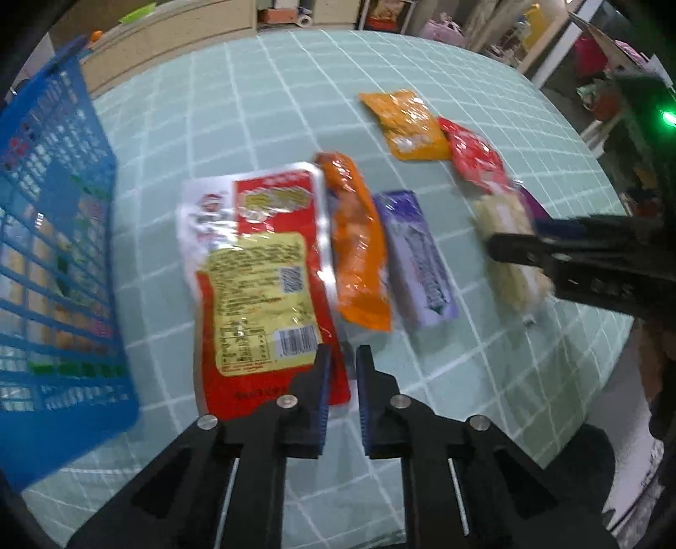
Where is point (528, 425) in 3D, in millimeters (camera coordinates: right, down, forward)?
(132, 101, 126)

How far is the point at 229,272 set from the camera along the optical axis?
125 millimetres

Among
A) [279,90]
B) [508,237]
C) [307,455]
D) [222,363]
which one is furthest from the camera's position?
[279,90]

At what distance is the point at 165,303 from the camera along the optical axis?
118 millimetres

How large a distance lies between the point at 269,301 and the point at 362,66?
26.6 cm

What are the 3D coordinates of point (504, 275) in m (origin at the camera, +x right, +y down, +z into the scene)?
(0.108, -0.005, 0.148)

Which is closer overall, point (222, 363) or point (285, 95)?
point (222, 363)

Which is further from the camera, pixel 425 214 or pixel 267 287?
pixel 425 214

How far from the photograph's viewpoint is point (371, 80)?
7.91 inches

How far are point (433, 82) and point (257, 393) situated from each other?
1.123 ft

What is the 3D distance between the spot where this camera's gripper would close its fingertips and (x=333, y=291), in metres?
0.030

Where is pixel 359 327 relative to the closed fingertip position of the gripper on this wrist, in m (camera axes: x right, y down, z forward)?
(0.009, -0.012, 0.001)

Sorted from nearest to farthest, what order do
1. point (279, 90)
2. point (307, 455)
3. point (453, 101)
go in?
1. point (307, 455)
2. point (279, 90)
3. point (453, 101)

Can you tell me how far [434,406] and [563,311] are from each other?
0.486ft

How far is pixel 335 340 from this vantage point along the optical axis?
0.408ft

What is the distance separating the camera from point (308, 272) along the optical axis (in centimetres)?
13.1

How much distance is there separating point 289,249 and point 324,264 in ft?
0.066

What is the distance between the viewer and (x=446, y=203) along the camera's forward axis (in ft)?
0.542

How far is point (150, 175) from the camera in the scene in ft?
0.451

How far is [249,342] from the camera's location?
0.385 ft

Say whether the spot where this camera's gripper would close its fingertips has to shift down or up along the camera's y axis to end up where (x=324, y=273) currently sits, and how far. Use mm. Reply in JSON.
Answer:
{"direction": "up", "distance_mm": 39}

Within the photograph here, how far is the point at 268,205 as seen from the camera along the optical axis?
0.453 ft

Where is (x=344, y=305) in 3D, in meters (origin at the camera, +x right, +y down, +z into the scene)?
(0.001, 0.011, 0.119)

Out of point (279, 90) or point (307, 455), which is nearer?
point (307, 455)

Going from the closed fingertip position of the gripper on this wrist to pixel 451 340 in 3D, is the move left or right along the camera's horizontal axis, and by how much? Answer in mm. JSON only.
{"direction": "right", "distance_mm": 63}

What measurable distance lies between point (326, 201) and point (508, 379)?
0.524 ft

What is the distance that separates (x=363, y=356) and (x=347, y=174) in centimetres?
9.8
